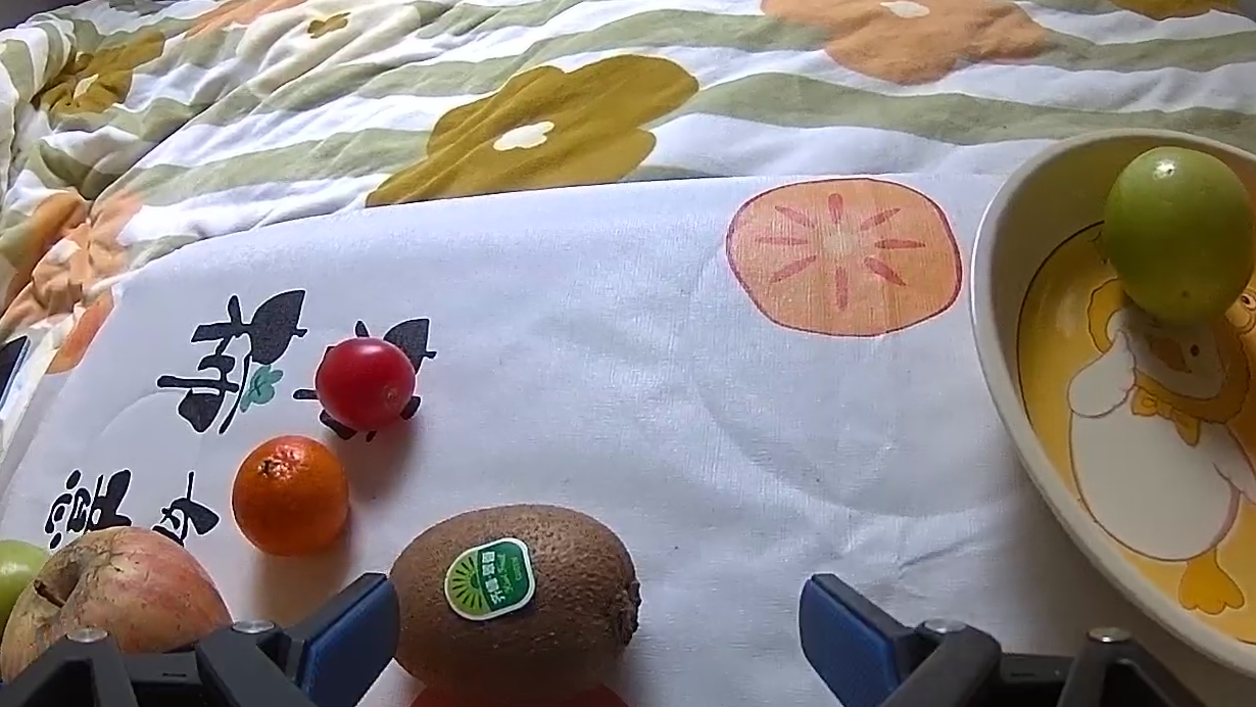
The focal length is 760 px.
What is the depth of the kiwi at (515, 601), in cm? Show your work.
Actual span ≈ 4.5 cm
Endpoints: (508, 505), (523, 699)
Span in pixels = sqrt((523 - 508)^2 + (699 - 505)^2) = 195 px
Distance from the camera = focal length * actual span / span in pixels = 760 * 4.5 / 195 = 17.5 cm
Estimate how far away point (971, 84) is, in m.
0.565
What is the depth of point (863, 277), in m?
0.235
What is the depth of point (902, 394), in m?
0.208
